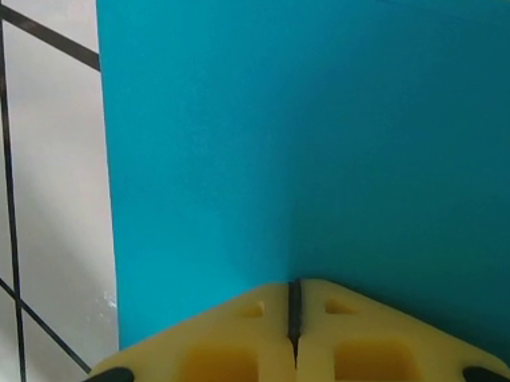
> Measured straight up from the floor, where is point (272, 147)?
about 0.0 cm
